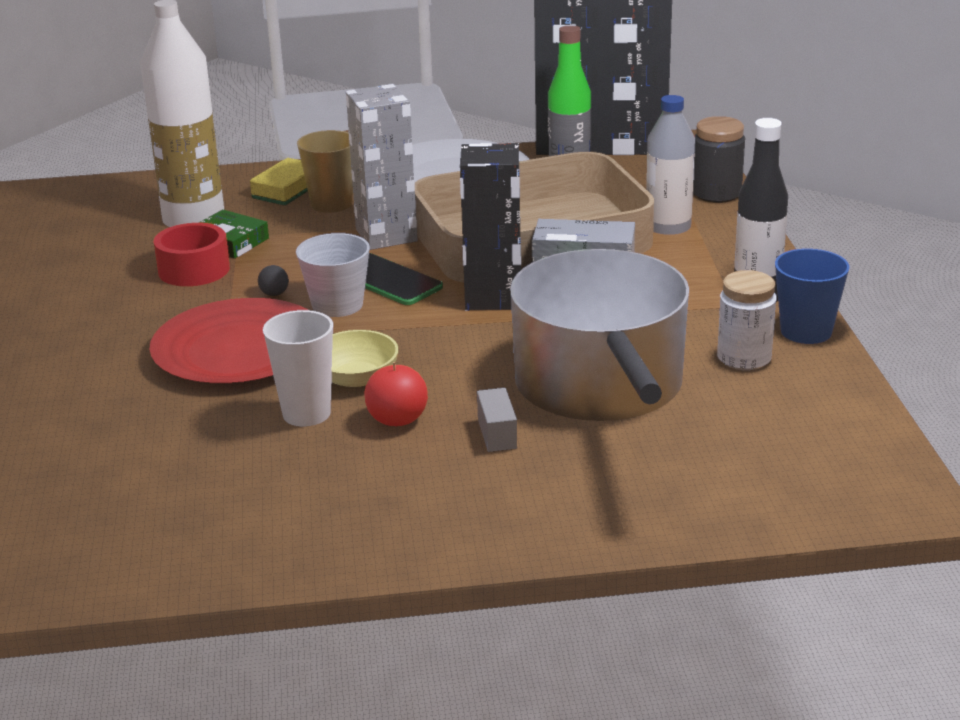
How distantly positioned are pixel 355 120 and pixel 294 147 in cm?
167.6

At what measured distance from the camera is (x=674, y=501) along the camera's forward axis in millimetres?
1590

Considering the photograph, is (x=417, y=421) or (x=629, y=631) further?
(x=629, y=631)

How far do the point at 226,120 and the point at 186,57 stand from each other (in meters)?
3.099

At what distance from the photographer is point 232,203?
7.425 feet

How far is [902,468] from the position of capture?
64.16 inches

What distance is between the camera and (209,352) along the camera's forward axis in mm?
1876

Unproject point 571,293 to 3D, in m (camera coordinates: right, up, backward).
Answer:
(0.109, 0.079, -1.859)

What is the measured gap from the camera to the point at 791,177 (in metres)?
4.531

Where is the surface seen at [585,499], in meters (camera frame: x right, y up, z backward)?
(0.108, -0.143, -1.598)

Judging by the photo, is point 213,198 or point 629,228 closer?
point 629,228

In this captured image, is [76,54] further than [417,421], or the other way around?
[76,54]

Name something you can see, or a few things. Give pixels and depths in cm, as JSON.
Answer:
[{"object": "plate", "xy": [219, 340], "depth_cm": 190.1}, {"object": "bottle", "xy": [762, 205], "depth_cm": 187.9}]

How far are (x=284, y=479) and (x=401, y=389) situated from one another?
0.525 feet

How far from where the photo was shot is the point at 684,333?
1.747 meters

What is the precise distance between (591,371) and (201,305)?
0.541 m

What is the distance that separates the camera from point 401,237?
2.123m

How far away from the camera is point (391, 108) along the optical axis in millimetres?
2029
